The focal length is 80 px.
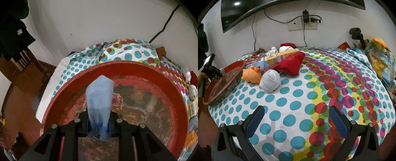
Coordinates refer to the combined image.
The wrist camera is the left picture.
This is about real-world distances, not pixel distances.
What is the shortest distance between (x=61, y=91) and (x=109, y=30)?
0.332 meters

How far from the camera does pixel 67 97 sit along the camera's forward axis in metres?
0.146

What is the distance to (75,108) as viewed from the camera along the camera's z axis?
0.491ft

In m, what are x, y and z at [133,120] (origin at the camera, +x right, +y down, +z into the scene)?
(0.071, 0.069, 0.127)

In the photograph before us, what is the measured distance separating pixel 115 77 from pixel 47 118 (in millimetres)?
172

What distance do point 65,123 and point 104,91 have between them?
10.9 centimetres

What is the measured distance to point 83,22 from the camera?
0.290 m

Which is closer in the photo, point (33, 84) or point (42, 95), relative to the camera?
point (42, 95)

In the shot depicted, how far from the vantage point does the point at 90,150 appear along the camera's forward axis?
105 millimetres

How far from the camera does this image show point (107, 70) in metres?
0.163

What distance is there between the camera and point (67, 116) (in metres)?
0.141

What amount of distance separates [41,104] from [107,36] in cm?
49.1

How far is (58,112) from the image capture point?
0.436ft

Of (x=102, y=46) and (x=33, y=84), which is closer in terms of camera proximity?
(x=102, y=46)

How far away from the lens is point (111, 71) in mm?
168

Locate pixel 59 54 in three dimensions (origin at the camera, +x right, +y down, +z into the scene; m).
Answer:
(-0.396, -0.324, 0.659)
